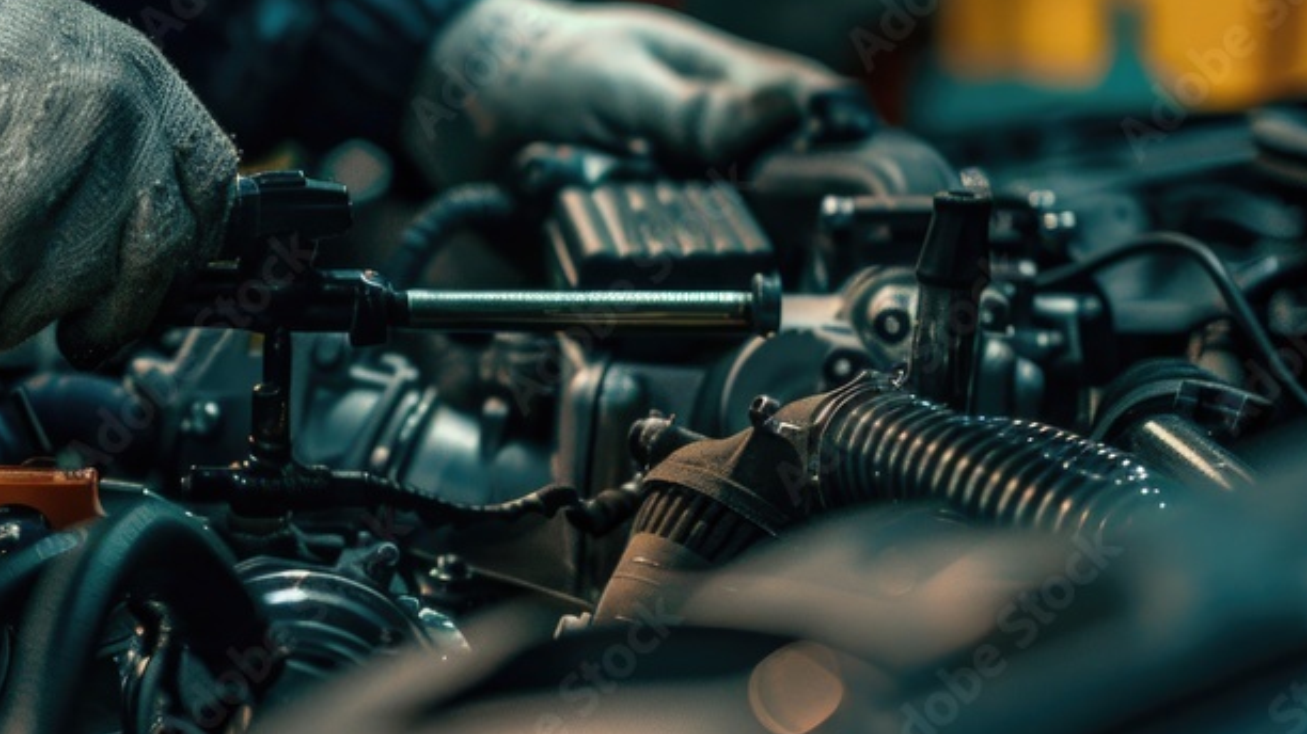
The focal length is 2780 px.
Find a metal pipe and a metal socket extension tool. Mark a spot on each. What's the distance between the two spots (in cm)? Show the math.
Metal pipe: pixel (596, 310), depth ≈ 89.3 cm
Metal socket extension tool: pixel (376, 308), depth ≈ 88.3 cm
Difference in the image plane ≈ 7.1 cm
Depth difference = 89.3 - 88.3 = 1.0 cm
Straight-line distance = √(difference in the image plane² + depth difference²) = √(7.1² + 1.0²) = 7.2 cm
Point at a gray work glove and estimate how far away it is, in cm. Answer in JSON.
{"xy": [596, 86], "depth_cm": 120.1}
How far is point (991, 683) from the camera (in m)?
0.59
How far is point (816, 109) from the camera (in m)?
1.13
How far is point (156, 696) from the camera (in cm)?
71.4
